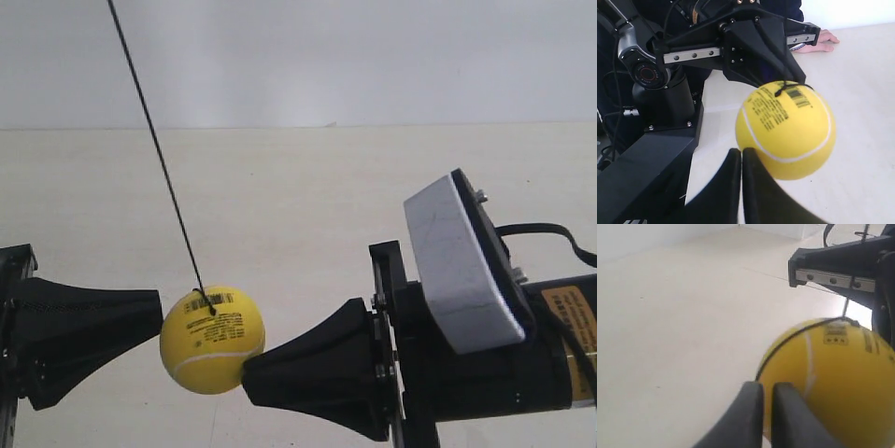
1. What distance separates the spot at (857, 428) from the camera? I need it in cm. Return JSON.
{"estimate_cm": 12.8}
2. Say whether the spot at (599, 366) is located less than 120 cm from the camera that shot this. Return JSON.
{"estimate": true}
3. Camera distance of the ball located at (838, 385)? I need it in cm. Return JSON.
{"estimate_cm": 12.8}
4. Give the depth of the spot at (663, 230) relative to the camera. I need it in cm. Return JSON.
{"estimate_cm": 95.8}
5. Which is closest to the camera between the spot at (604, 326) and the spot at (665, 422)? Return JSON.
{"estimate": "spot at (665, 422)"}
